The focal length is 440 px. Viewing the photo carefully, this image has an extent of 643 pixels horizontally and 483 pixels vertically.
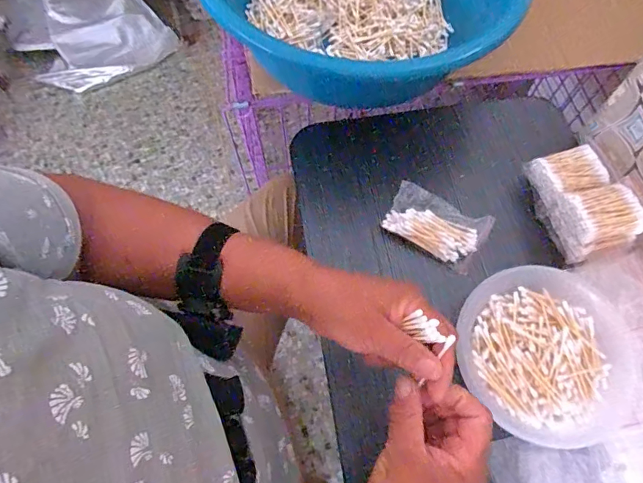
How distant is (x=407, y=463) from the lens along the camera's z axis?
0.306 m

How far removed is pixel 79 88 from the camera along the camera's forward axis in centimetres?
118.6

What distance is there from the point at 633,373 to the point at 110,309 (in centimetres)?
47.0

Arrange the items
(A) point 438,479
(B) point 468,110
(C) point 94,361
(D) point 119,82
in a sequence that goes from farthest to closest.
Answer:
(D) point 119,82, (B) point 468,110, (A) point 438,479, (C) point 94,361

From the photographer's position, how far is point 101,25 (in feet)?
3.931

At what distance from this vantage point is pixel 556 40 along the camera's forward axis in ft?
2.689

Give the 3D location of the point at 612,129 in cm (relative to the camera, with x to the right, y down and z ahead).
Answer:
(35.4, -13.6, 52.4)

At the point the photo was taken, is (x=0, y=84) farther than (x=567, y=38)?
Yes

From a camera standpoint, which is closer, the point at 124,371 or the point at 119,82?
the point at 124,371

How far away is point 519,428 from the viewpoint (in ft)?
1.311

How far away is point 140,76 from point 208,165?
0.322m

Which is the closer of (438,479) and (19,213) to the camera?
(19,213)

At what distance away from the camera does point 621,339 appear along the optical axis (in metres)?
0.440

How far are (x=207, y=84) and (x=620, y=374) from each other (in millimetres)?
1156

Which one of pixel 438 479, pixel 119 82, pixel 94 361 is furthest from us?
pixel 119 82

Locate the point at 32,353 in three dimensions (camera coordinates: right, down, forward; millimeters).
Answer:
(-130, 50, 204)

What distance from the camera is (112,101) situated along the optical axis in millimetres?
1189

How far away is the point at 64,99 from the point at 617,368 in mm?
1332

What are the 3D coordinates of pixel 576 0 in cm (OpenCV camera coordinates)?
(46.6, -44.0, 79.1)

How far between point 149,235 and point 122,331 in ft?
0.376

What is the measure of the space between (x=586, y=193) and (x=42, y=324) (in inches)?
20.12

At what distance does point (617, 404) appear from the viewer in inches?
16.36

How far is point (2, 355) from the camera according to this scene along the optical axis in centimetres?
19.2
